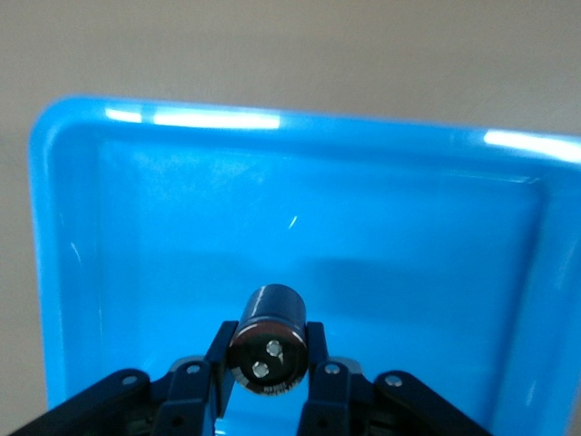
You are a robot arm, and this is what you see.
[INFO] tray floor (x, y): (380, 236)
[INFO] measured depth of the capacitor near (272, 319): 133 millimeters
